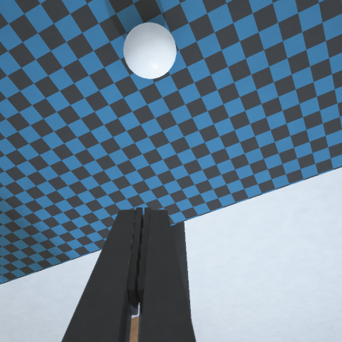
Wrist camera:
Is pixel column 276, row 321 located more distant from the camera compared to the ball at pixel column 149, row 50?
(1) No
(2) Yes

2

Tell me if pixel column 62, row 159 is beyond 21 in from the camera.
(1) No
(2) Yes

1

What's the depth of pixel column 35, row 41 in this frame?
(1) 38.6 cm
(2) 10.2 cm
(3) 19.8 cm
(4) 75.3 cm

3

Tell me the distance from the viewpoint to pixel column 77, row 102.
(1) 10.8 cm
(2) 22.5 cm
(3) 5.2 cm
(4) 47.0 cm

2

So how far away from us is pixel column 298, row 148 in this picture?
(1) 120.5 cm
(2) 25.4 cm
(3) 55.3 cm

2

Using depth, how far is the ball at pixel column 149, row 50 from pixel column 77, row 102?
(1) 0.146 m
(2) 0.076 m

2

